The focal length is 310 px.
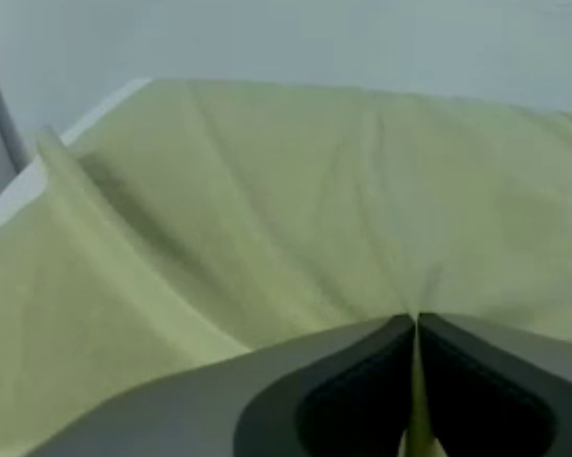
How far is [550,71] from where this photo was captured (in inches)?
16.78

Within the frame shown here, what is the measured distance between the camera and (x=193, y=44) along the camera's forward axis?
51.9cm

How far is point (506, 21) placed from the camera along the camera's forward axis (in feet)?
1.275

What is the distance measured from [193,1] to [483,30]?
51.7 cm

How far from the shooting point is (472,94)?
494 mm

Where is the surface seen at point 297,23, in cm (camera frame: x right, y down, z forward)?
(-0.1, -33.7, 46.9)

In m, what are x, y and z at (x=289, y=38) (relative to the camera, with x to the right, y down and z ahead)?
(-0.012, -0.318, 0.489)

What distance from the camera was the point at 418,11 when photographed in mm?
416

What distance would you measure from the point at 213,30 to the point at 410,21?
1.119 feet

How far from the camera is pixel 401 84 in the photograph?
0.510m

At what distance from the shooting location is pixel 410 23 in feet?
1.422

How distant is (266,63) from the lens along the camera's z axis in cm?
52.5

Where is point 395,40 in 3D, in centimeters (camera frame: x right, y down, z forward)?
(17.2, -32.5, 45.9)

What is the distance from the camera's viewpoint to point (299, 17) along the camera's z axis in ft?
1.516
